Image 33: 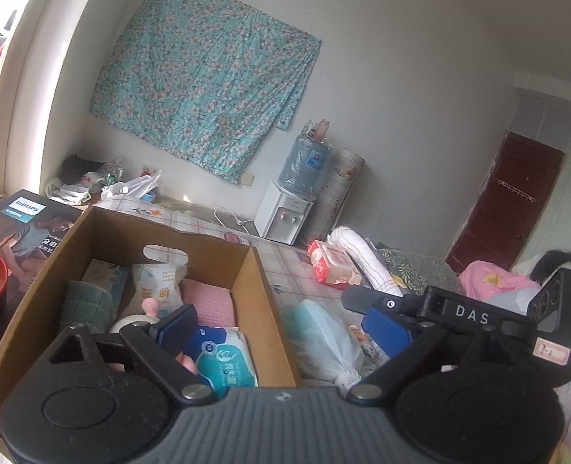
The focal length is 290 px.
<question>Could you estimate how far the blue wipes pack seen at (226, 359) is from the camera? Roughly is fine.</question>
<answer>roughly 33 cm</answer>
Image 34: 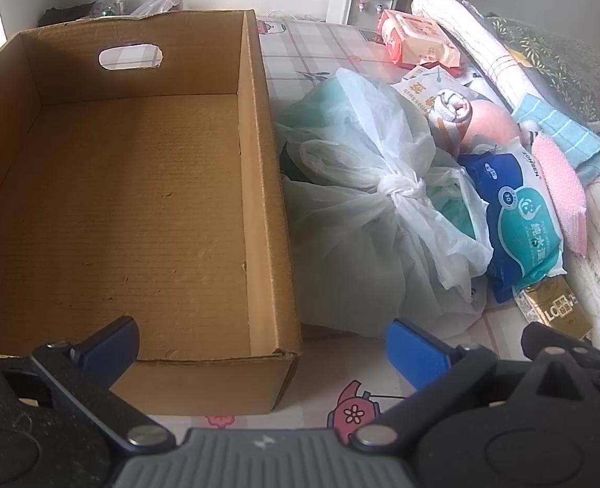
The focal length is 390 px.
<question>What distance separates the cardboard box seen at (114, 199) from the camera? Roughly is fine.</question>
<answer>roughly 33 cm</answer>
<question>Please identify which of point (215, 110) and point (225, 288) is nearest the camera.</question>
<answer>point (225, 288)</answer>
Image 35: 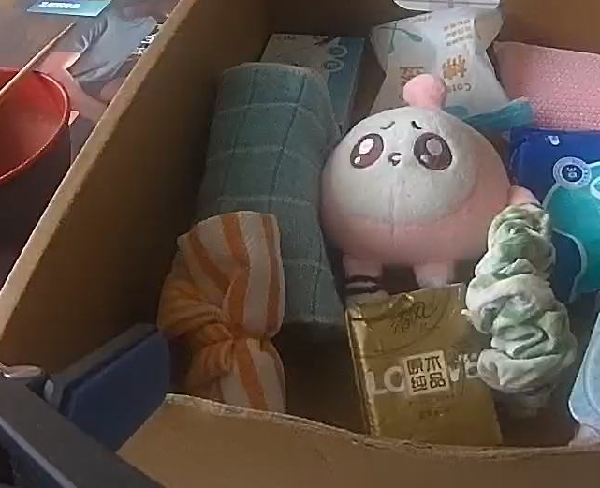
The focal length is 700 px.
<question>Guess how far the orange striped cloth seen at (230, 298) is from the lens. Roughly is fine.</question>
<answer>roughly 29 cm</answer>
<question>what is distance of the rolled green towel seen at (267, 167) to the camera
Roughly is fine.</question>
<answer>roughly 34 cm</answer>
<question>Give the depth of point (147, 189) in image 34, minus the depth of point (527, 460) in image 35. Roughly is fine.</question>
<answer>16 cm</answer>
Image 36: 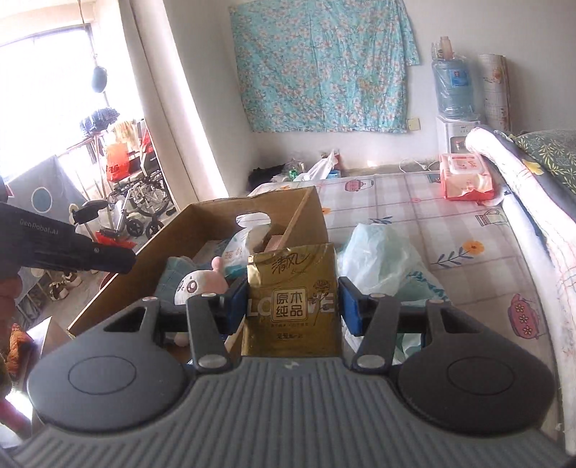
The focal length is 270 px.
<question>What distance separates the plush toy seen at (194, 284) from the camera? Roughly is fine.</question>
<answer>roughly 36 cm</answer>
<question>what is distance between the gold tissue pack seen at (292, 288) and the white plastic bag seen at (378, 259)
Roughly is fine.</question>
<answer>roughly 17 cm</answer>
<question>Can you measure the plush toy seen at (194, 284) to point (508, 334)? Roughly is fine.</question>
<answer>roughly 42 cm</answer>
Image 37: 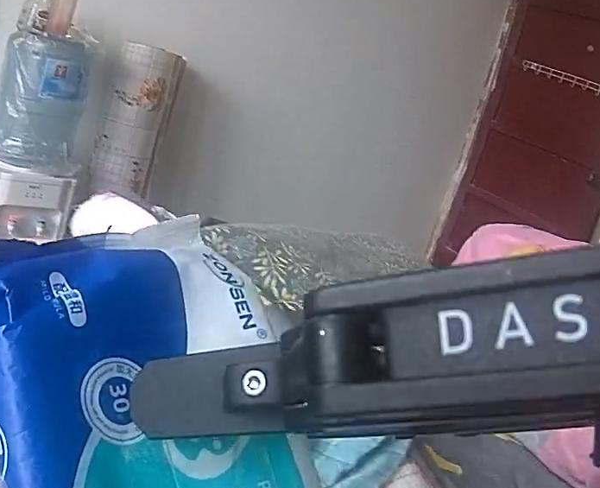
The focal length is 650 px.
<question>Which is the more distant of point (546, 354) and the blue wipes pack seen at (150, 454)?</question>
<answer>the blue wipes pack seen at (150, 454)</answer>
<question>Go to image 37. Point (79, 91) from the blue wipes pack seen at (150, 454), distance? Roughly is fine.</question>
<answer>roughly 174 cm</answer>
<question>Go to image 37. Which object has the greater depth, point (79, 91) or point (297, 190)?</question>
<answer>point (297, 190)</answer>
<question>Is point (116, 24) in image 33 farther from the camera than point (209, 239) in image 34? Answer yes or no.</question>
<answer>yes</answer>
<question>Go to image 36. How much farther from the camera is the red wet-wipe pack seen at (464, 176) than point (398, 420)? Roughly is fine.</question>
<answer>roughly 42 cm</answer>
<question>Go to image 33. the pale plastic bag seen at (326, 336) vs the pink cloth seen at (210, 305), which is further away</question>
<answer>the pink cloth</answer>
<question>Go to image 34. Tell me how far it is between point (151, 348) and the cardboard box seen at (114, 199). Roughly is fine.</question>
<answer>roughly 15 cm</answer>
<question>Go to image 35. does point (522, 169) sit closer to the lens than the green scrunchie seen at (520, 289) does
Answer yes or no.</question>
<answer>no</answer>
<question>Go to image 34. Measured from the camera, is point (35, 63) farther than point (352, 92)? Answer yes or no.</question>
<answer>yes</answer>
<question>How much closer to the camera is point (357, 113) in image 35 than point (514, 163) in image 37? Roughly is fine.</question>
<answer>240 cm</answer>
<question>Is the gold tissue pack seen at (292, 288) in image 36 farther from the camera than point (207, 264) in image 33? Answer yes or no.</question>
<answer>no</answer>
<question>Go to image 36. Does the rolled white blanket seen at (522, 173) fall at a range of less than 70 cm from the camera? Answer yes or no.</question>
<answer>yes</answer>
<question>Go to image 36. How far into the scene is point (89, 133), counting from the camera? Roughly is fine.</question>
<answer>roughly 183 cm</answer>
